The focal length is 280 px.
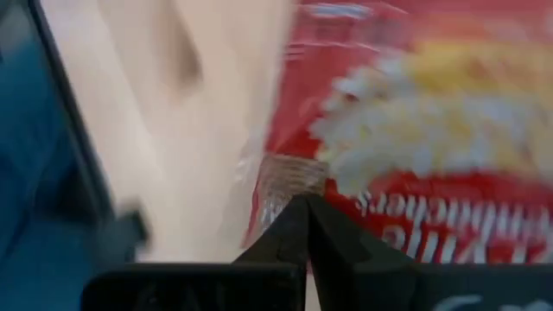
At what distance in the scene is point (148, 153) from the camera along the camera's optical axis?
0.368 ft

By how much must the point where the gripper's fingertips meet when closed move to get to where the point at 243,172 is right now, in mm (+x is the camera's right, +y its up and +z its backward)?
(-23, 13, 9)

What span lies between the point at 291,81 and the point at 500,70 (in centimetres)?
6.0

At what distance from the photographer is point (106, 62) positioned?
117 mm

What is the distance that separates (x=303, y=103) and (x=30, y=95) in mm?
134

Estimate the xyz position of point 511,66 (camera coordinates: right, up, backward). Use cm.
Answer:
(6.5, 2.5, -7.7)

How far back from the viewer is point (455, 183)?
81mm

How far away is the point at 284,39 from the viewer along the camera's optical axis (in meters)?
0.09

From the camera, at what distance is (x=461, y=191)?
0.08m

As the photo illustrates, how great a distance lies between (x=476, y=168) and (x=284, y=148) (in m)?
0.06

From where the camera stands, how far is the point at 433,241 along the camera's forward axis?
0.270 ft

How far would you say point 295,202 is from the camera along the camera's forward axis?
0.10 metres

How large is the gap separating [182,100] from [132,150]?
0.103 ft

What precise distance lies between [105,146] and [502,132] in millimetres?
143

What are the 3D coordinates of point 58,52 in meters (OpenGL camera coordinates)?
(-0.100, 0.048, -0.126)

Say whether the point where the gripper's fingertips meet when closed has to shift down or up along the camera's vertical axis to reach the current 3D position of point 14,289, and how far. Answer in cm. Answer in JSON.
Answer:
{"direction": "down", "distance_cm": 4.8}

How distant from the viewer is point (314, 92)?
0.09m

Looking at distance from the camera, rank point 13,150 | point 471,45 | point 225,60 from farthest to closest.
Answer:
1. point 13,150
2. point 225,60
3. point 471,45

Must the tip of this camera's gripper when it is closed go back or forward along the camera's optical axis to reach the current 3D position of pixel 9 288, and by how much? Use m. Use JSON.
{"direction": "forward", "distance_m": 0.032}

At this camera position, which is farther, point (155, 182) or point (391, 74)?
point (155, 182)

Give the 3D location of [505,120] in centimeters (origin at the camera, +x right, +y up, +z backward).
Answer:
(6.4, 1.0, -7.7)

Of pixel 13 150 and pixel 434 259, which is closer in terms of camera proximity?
pixel 434 259

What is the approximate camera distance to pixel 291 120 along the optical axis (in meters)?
0.09

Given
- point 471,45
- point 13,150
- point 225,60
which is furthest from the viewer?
point 13,150

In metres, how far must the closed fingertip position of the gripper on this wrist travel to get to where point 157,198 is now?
0.06

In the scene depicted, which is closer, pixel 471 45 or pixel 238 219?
pixel 471 45

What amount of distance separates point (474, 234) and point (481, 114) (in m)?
0.03
